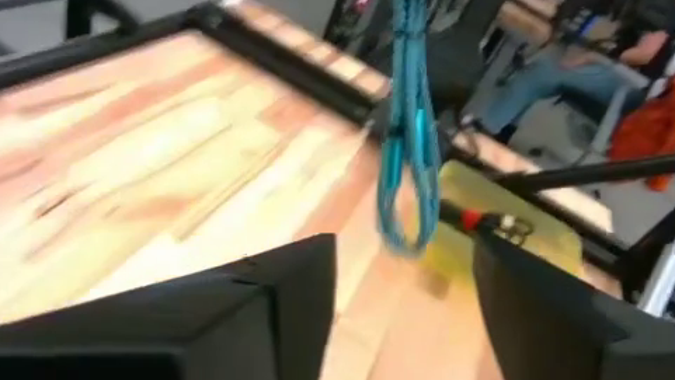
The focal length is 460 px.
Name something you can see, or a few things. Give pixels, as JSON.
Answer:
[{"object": "cable", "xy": [407, 129]}]

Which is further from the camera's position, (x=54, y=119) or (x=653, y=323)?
(x=54, y=119)

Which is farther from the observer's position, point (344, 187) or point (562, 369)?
point (344, 187)

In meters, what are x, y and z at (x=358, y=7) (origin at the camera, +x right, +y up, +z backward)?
(0.119, 1.009, -2.473)

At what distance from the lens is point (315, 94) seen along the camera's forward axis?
674 mm

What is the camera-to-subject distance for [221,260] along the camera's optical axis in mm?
421

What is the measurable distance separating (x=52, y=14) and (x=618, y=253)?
2.434 m

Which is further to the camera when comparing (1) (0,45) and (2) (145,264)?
(1) (0,45)

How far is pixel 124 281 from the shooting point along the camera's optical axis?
0.375 m

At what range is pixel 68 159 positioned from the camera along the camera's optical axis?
0.442 metres

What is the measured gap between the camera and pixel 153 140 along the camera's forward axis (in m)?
0.499

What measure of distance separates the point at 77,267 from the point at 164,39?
38.8 cm

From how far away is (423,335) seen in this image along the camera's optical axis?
1.438 feet

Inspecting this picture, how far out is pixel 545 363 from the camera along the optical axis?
71 mm

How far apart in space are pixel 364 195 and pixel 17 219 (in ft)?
1.124

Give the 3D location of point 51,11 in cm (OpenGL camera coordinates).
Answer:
(-131.7, 82.3, -212.8)

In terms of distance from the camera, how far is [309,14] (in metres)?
3.160

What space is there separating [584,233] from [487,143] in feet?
0.732
